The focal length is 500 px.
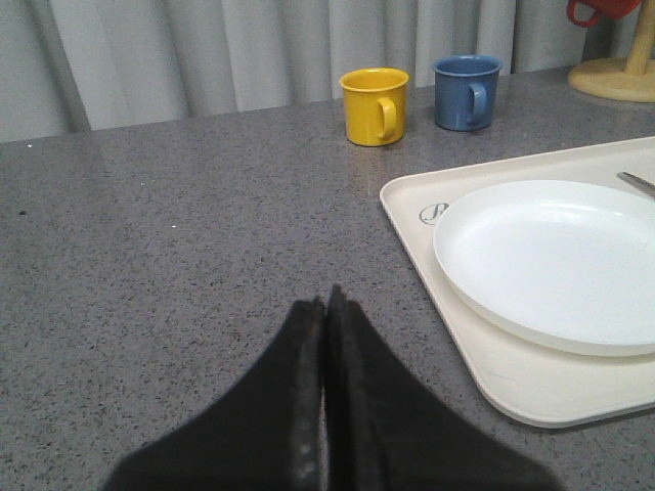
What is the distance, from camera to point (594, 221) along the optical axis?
400mm

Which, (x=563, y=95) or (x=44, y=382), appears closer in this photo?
(x=44, y=382)

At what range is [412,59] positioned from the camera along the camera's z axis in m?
0.72

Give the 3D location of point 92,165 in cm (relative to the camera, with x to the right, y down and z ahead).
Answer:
(-27.3, -6.7, 58.5)

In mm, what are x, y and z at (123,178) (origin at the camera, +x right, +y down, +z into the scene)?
(-222, -48, 547)

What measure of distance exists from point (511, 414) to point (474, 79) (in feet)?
1.27

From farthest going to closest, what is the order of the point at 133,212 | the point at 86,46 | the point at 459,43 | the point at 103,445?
1. the point at 459,43
2. the point at 86,46
3. the point at 133,212
4. the point at 103,445

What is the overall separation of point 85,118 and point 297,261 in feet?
1.50

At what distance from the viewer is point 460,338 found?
30.0cm

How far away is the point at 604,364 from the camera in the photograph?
0.942 ft

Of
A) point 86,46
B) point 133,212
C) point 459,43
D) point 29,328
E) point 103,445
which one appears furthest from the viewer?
point 459,43

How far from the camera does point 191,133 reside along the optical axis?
646mm

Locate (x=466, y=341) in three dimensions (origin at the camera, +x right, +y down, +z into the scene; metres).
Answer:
(0.085, 0.073, 0.311)

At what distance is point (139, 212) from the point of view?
48.3cm

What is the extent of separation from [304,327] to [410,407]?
0.111 ft

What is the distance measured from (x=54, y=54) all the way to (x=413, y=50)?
47.5cm

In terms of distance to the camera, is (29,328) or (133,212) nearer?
(29,328)

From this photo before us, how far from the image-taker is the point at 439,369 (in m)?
0.29

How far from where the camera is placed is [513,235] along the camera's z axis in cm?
39.6

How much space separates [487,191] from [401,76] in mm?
207

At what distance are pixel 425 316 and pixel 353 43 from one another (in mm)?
467

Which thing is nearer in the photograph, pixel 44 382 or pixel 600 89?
pixel 44 382

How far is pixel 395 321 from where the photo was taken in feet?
1.09
